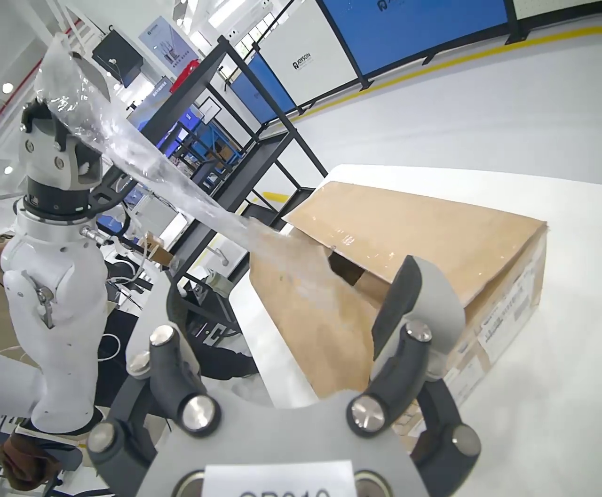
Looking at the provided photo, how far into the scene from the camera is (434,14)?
1.497 meters

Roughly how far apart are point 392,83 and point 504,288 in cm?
256.2

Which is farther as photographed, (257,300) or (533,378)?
(257,300)

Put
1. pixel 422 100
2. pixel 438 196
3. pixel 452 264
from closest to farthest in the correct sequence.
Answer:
pixel 452 264, pixel 438 196, pixel 422 100

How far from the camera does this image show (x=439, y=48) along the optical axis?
1.662 m

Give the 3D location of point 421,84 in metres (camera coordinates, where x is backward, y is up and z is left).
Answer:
(-1.698, 1.316, -1.030)

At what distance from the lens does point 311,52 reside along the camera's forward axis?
7.966 feet

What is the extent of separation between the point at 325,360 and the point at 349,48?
9.430ft

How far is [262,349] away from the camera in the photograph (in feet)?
1.683

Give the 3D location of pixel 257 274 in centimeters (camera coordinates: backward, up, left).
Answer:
(-40.1, -4.5, 6.2)

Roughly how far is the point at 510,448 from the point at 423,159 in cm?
137.0

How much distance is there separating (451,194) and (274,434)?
19.67 inches

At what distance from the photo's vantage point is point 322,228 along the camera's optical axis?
0.341 m

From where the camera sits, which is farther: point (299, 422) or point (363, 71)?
point (363, 71)

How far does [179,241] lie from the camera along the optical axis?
3.056 feet

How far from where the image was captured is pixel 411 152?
1.350 metres

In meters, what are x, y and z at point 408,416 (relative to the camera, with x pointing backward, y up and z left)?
(-0.190, -0.143, -0.100)

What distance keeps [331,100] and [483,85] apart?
1.896 m

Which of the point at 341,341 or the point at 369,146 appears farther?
the point at 369,146

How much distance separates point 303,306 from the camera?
290 mm

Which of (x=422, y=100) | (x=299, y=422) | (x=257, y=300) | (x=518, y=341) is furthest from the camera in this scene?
(x=422, y=100)

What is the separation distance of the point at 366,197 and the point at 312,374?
0.779 ft

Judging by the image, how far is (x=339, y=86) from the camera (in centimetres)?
255.8
